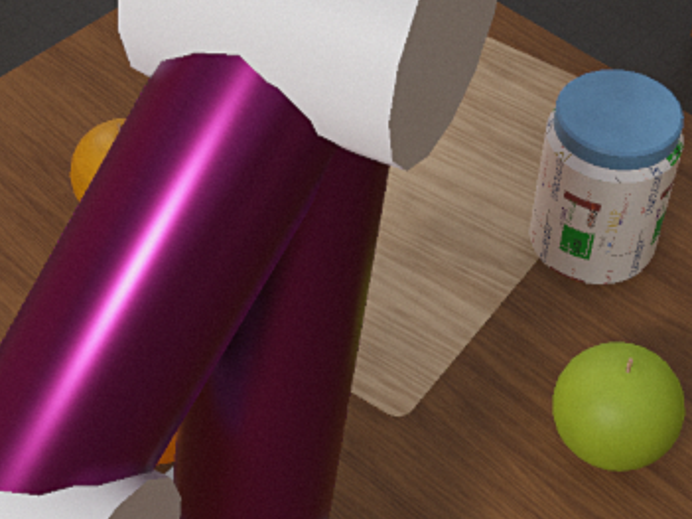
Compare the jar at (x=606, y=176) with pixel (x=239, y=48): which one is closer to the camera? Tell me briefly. Should be pixel (x=239, y=48).
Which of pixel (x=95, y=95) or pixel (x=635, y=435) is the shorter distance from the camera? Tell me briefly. Pixel (x=635, y=435) is nearer the lens.
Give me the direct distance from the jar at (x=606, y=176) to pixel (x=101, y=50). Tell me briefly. Around 41.3 centimeters.
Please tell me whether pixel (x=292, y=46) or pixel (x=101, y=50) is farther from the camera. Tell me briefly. Pixel (x=101, y=50) lies farther out.
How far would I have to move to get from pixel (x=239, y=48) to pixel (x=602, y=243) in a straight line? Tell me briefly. It comes to 46.6 centimeters.
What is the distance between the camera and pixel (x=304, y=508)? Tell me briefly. About 58.3 centimeters.
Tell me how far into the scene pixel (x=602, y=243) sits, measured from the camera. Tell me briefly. Around 86.9 centimeters.
